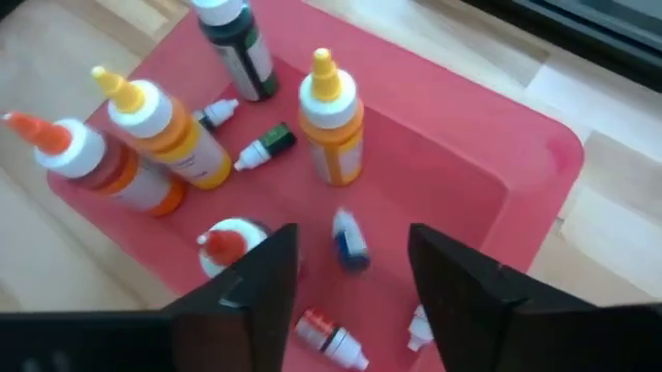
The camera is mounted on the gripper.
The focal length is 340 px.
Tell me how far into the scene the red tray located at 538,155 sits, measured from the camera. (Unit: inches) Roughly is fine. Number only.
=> 8
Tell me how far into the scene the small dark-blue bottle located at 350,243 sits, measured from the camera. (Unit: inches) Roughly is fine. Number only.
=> 9
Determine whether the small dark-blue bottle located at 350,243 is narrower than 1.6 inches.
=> Yes.
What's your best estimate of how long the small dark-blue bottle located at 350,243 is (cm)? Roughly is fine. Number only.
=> 4
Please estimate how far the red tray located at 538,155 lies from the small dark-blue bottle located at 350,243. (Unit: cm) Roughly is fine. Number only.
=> 13
